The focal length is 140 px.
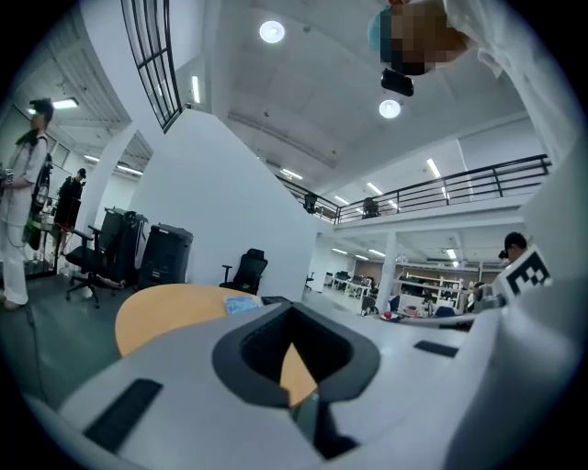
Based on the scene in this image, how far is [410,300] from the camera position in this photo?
142.5 centimetres

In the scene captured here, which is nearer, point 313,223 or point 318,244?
point 313,223

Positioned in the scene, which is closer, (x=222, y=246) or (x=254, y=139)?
(x=222, y=246)

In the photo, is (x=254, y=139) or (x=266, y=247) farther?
(x=254, y=139)

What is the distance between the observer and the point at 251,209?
248.3 cm

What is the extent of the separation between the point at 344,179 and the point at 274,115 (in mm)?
3652

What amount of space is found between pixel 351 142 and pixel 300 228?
13.626ft

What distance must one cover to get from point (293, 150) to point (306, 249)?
4687 mm

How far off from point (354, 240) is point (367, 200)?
2.010 meters

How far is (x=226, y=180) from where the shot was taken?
227.0 centimetres

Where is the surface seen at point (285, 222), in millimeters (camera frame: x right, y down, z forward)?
(-175, -254, 2812)

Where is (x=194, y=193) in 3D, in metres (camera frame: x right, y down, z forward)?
(-1.684, -0.710, 2.004)

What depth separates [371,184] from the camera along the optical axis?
573.1 centimetres

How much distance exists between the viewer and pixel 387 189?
574.9 centimetres

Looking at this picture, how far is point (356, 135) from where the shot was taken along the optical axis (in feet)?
13.318

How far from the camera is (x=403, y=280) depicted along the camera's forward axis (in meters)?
2.710

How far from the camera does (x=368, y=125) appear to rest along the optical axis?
138.05 inches
